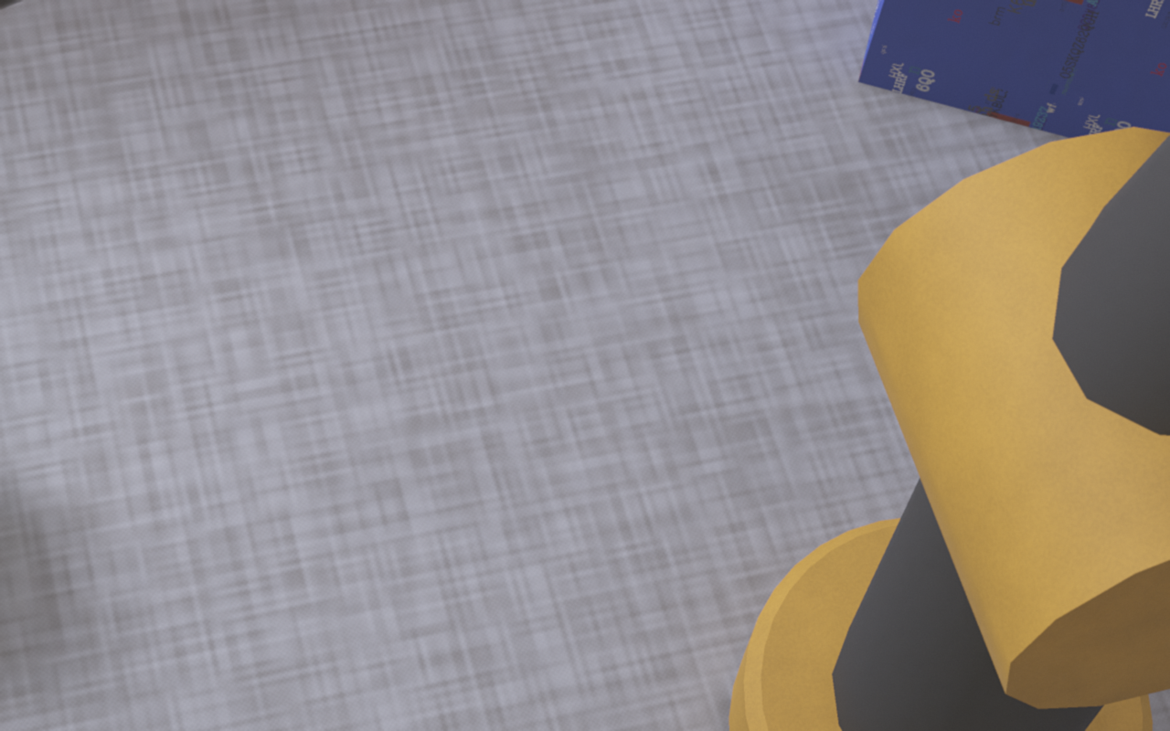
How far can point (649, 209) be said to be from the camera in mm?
735

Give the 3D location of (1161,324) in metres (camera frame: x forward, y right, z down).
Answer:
(0.432, 0.108, -0.008)

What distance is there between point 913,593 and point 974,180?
0.110m

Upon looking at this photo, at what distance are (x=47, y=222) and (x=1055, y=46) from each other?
1.046ft

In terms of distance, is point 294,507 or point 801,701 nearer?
point 801,701

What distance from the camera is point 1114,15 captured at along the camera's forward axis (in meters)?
0.712

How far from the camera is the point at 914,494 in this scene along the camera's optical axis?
0.544 metres

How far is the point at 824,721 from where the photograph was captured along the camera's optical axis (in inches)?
24.18

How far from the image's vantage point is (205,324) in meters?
0.698

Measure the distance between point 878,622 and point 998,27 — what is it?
0.789 ft

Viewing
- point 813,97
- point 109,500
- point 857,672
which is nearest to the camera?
point 857,672

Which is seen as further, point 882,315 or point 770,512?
point 770,512

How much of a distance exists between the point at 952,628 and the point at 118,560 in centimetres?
25.2

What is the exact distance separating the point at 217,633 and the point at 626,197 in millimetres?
195

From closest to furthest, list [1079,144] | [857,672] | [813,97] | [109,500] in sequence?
[1079,144]
[857,672]
[109,500]
[813,97]

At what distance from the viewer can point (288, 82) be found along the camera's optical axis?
0.747 m

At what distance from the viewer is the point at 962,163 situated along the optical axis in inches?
29.78

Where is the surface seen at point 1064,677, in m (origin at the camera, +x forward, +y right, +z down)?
(0.479, 0.099, 0.065)

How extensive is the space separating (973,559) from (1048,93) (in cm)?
31.5

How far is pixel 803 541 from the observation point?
0.680 m

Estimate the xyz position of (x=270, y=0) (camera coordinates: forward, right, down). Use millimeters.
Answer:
(763, -104, -120)

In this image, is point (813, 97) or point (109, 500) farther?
point (813, 97)

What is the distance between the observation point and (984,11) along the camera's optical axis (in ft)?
2.377
